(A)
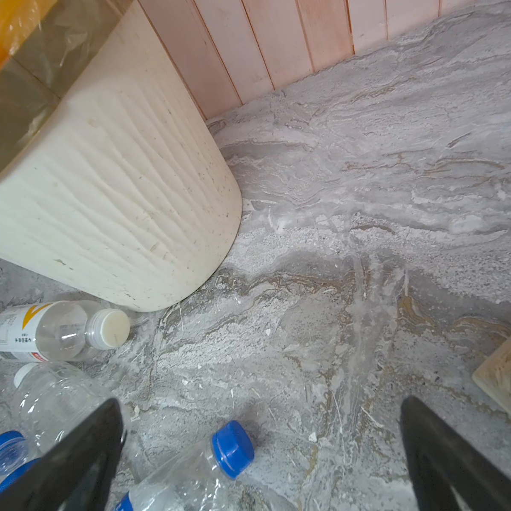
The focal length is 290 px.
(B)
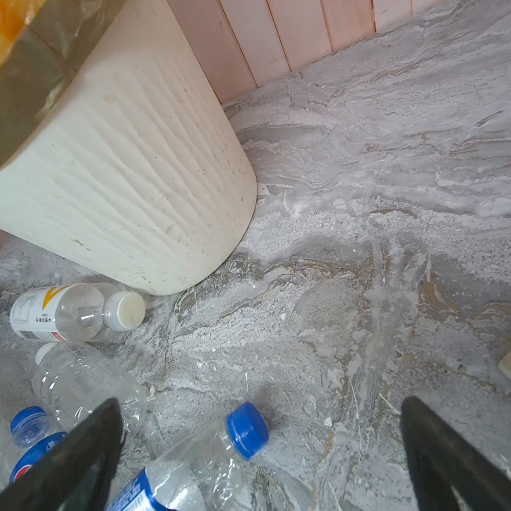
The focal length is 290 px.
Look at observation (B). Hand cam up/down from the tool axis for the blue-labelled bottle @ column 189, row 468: down
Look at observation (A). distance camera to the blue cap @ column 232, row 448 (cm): 20
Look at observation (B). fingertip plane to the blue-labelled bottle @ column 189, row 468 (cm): 5
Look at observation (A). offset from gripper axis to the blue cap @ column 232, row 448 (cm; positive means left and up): [2, -12]
